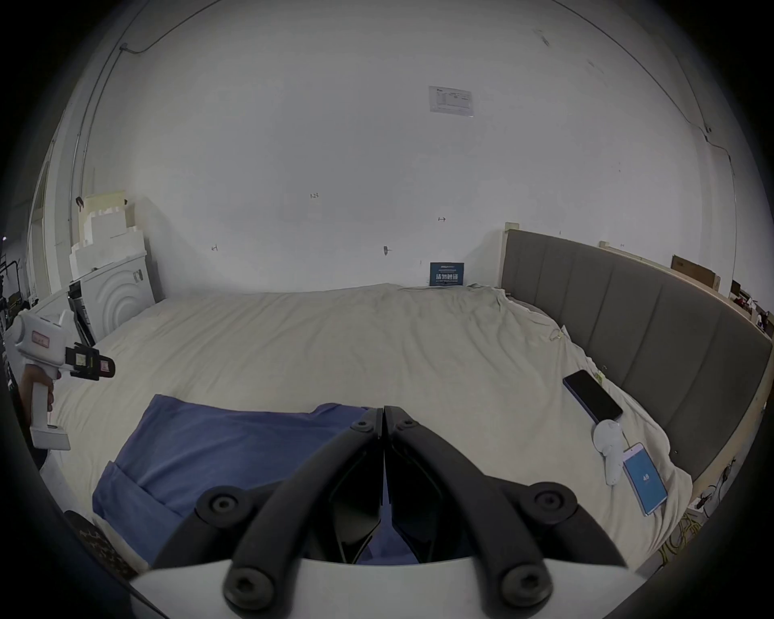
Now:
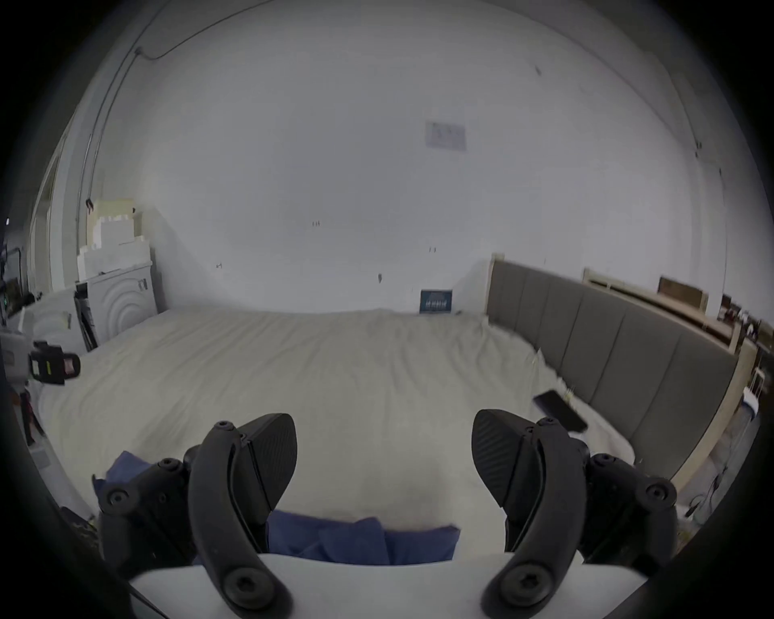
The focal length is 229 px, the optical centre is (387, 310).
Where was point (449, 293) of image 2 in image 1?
[460, 265]
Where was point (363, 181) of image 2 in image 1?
[363, 147]
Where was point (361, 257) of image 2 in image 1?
[365, 229]
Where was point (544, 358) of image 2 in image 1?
[570, 336]
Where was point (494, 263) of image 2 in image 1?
[509, 232]
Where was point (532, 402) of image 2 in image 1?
[562, 383]
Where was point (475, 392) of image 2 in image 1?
[499, 373]
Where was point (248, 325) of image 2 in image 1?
[245, 308]
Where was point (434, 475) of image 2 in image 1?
hidden
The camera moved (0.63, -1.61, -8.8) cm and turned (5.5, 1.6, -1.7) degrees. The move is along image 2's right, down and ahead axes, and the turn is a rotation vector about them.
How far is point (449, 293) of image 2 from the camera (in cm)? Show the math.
Match in image 1: (460, 265)
Lens distortion: small
With the camera's turn undone = (460, 265) rotated by (-5.5, -1.6, 1.7) degrees = (453, 290)
Disparity in x = 453 − 449 = 4 px, too small to triangulate
Estimated depth ≈ 123.9 cm
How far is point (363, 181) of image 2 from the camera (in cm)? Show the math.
Match in image 1: (363, 147)
Lens distortion: too large to triangulate
Estimated depth ≈ 104.7 cm
